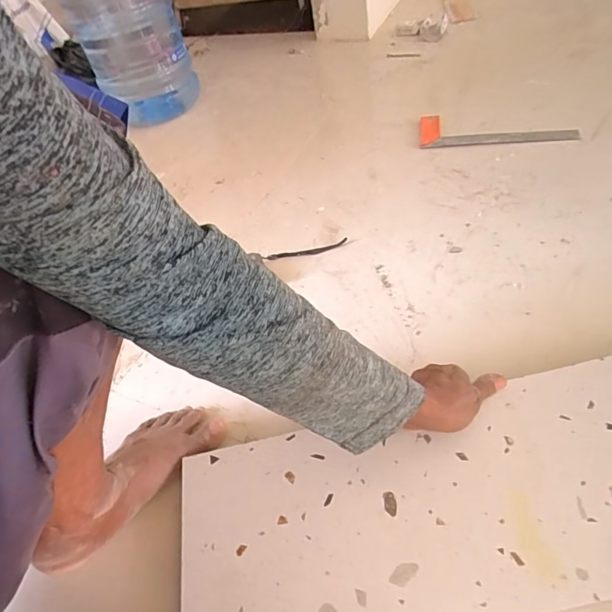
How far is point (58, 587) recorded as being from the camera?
18.46 inches

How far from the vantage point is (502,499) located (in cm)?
44.1

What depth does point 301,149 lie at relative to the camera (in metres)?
1.090

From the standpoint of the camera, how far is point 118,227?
0.210 meters

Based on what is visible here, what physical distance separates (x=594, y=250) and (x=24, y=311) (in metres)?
0.773

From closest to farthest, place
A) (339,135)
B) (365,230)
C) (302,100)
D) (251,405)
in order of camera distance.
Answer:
(251,405)
(365,230)
(339,135)
(302,100)

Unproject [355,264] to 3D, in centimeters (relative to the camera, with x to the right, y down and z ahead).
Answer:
(8.7, -7.2, 75.4)

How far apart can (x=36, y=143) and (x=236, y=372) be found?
0.191m

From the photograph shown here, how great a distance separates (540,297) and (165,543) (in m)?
0.597

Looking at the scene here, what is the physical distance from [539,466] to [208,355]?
37.5 cm

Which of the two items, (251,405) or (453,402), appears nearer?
(453,402)

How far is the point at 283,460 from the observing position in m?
0.496

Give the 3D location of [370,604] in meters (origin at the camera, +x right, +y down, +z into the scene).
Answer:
(0.059, 0.277, 0.403)

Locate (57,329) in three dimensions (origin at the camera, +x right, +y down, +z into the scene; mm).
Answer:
(-156, 15, 272)

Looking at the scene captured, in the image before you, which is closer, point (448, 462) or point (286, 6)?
point (448, 462)

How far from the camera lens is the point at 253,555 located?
1.447 ft

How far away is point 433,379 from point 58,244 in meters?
0.390

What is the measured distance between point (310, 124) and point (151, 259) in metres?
1.084

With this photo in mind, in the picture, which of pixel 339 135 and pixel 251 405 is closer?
pixel 251 405

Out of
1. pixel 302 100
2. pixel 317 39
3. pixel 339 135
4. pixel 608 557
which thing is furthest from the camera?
pixel 317 39

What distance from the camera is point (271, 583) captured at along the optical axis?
0.424 m

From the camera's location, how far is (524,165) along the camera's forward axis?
89.1 cm

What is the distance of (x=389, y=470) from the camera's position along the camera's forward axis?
473mm
